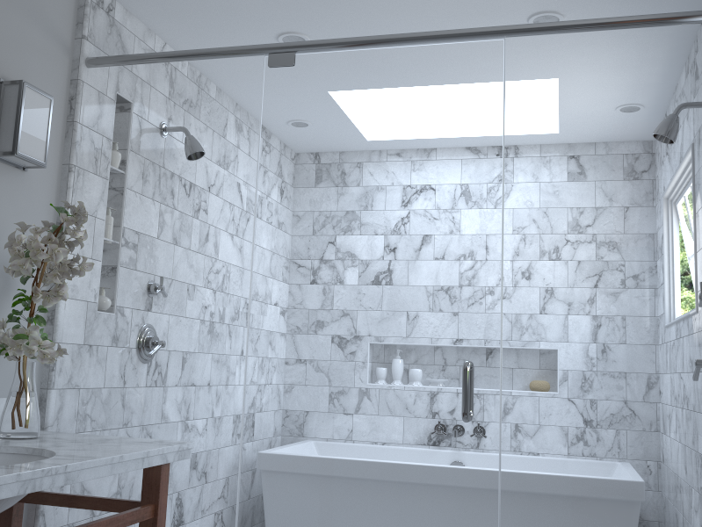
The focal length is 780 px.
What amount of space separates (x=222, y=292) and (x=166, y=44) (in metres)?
3.14

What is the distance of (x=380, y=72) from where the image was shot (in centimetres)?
696

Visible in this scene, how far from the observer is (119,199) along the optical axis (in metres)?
6.27

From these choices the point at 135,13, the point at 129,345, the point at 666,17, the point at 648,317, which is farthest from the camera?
the point at 648,317

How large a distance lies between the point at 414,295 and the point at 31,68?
4.59 meters

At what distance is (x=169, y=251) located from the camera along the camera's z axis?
6.19 meters

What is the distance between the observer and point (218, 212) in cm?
671

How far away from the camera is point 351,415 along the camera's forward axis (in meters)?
6.42

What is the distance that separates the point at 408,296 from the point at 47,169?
4424 mm

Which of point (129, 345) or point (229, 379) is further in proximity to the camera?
point (229, 379)

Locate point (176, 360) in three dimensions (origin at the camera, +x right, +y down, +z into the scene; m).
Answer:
(-1.30, 0.72, 5.77)

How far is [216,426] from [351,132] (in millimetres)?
3172

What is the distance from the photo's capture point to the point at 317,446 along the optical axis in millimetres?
6339

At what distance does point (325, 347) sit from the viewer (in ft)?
22.2

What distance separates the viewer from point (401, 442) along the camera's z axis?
245 inches

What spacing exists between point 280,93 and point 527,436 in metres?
3.76

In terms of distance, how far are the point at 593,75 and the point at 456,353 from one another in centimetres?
272

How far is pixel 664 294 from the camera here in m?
6.39

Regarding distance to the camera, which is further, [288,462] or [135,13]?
[288,462]

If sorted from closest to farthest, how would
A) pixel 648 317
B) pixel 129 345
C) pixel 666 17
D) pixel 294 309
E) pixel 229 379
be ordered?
1. pixel 666 17
2. pixel 129 345
3. pixel 229 379
4. pixel 648 317
5. pixel 294 309

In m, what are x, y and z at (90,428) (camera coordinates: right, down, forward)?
(-1.75, 1.11, 5.23)

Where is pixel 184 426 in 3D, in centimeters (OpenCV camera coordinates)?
(-119, 117, 560)

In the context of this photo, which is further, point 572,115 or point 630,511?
point 572,115
